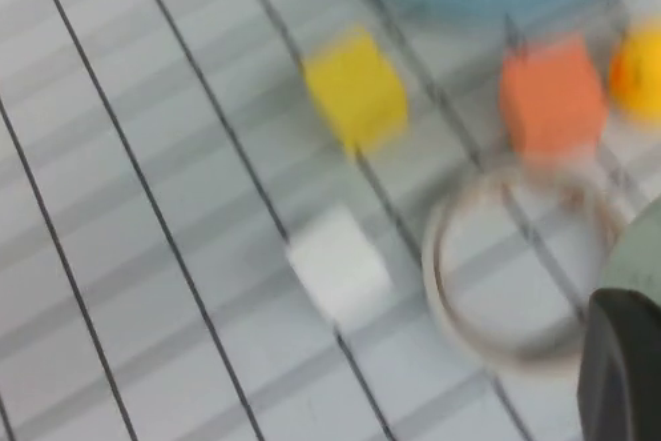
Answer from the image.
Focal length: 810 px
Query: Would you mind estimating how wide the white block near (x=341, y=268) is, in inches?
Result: 1.3
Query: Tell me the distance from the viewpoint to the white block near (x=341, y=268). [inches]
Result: 13.4
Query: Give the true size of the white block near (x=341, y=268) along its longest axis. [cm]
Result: 5.0
